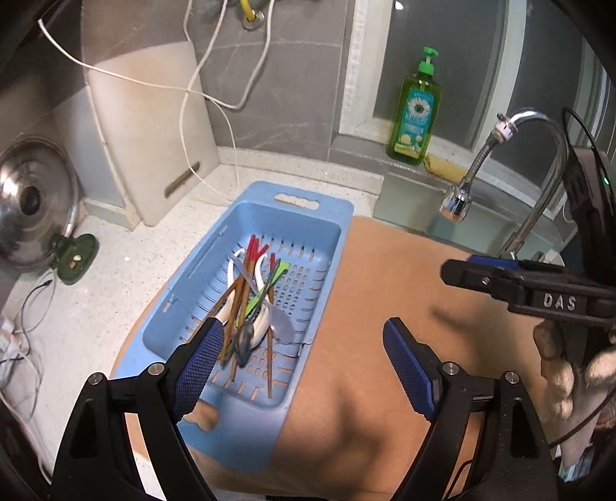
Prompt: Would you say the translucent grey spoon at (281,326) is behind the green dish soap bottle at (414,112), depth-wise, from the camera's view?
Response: no

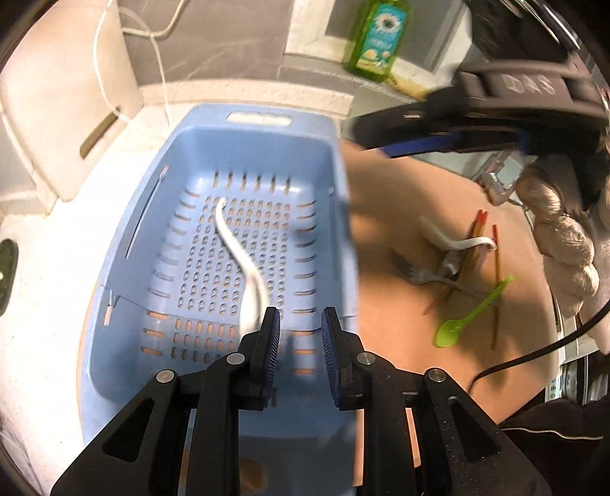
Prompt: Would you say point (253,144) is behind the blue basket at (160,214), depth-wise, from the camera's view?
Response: yes

